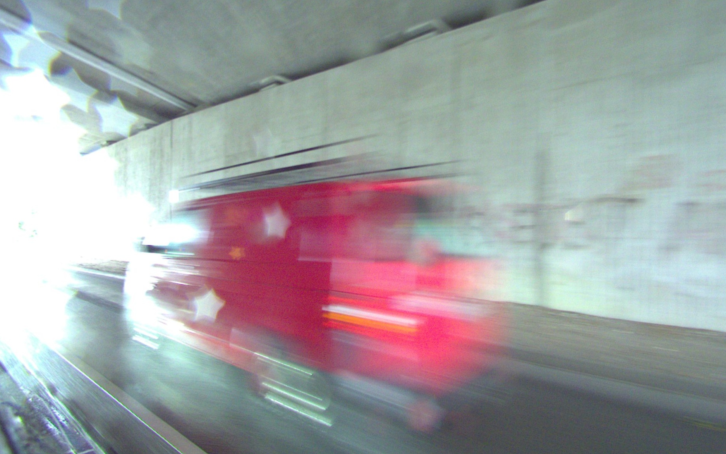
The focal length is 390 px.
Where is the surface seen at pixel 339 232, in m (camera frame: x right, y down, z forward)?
(-0.16, 0.04, 2.70)

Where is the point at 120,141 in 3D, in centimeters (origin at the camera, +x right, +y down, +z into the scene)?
(-1384, -474, 2202)

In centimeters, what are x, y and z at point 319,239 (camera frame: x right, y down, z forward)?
(-32, 9, 285)

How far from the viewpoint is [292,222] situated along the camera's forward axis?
3098 mm

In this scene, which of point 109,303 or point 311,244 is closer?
point 311,244

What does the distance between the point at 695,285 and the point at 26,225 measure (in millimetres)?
55952

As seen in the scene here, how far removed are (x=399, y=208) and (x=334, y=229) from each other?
0.53m

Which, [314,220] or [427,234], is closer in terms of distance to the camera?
[427,234]

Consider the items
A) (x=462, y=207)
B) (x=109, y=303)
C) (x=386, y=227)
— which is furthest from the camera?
(x=109, y=303)

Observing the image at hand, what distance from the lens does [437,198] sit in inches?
89.9

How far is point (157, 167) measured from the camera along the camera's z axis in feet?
55.8

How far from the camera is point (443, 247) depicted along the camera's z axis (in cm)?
216

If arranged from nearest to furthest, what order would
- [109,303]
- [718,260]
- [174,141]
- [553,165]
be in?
[718,260], [553,165], [109,303], [174,141]

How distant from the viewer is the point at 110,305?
26.3 feet

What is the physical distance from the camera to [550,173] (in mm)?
6464

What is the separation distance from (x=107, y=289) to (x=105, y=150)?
14833 millimetres

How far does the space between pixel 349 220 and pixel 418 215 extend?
1.79 ft

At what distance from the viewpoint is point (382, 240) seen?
2.45 meters

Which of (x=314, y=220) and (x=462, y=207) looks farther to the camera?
(x=314, y=220)

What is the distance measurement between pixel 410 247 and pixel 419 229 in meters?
0.12

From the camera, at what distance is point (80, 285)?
11339 millimetres

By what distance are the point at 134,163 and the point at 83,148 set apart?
792 centimetres

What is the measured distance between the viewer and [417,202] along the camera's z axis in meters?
2.38
